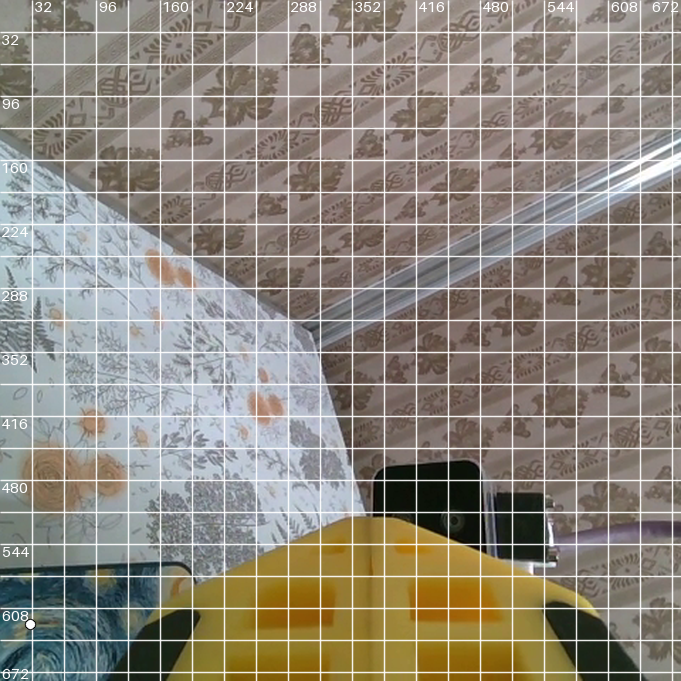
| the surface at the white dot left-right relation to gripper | Left. |
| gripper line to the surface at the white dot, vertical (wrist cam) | Down by 11.9 cm. |
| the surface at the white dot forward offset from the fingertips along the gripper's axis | 7.3 cm. |
